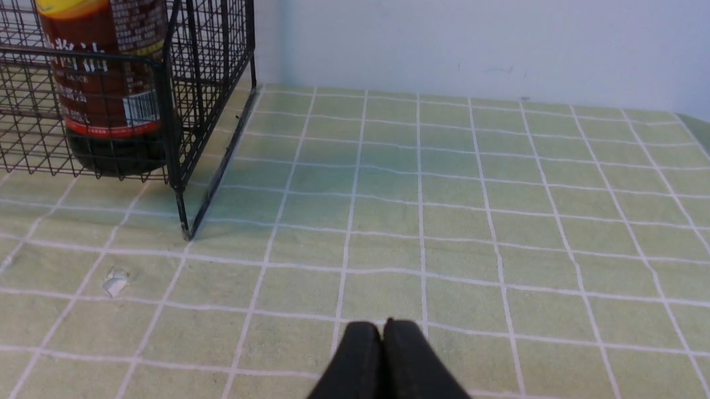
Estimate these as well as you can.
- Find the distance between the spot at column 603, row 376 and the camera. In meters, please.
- approximately 0.332 meters
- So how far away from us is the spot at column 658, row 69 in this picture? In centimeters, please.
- approximately 58.7 centimeters
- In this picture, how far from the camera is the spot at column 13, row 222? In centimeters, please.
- approximately 41.7 centimeters
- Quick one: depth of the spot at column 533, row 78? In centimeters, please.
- approximately 60.1 centimeters
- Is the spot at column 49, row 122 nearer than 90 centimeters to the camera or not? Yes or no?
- yes
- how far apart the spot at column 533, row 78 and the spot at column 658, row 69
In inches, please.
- approximately 4.6 inches
